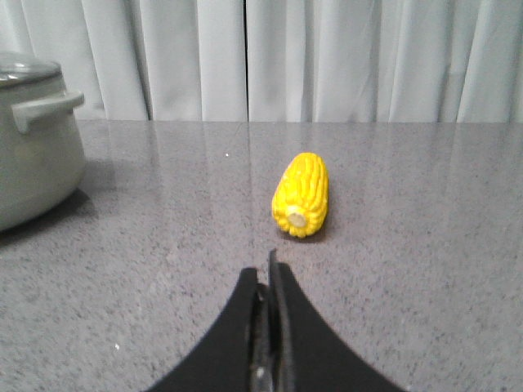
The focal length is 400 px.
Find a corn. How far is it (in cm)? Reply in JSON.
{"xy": [300, 200], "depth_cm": 35.7}
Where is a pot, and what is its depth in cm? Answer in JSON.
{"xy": [42, 159], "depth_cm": 38.6}
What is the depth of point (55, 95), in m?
0.396
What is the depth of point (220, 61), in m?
0.742
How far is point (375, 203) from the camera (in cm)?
44.3
